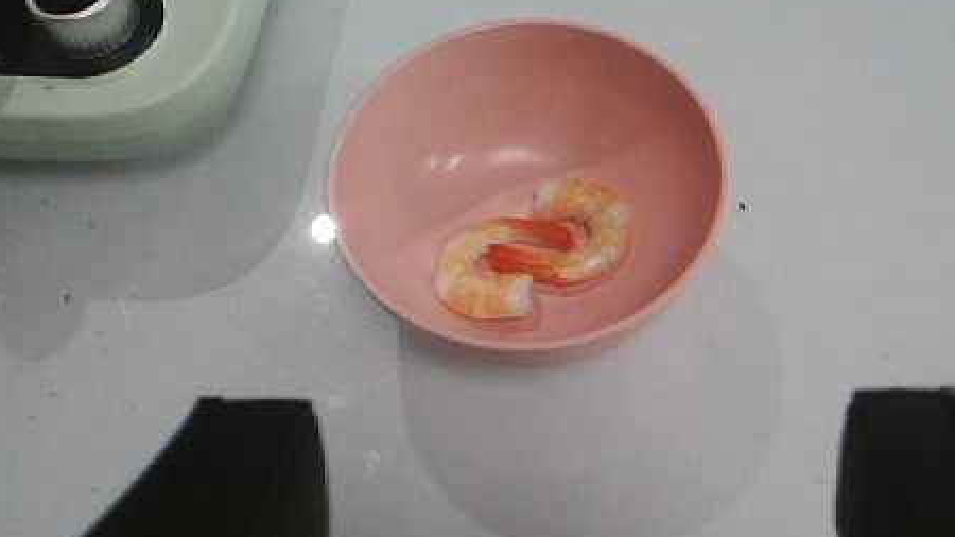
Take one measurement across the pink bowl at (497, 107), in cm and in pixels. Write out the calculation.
Actual span: about 13.4 cm
Edge pixels: (327, 185), (724, 185)
Apparent span = 724 - 327 = 397 px
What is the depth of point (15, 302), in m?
0.396
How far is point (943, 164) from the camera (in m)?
0.427
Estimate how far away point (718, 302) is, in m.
0.393
